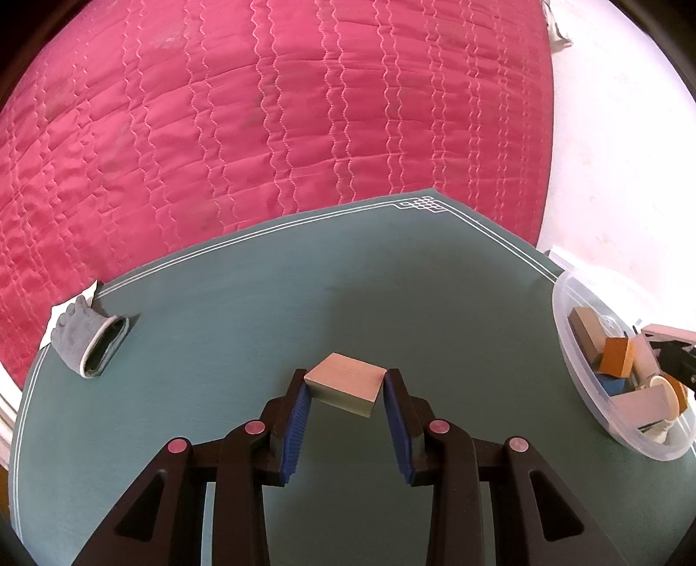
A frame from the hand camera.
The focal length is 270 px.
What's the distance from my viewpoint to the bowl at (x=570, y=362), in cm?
13.0 centimetres.
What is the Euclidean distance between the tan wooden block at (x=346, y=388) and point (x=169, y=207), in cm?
38.2 centimetres.
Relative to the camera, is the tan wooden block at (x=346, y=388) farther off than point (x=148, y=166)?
No.
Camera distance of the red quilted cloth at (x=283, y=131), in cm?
32.5 centimetres.
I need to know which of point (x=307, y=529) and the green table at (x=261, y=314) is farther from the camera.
The green table at (x=261, y=314).
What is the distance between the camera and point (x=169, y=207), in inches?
12.4 inches.
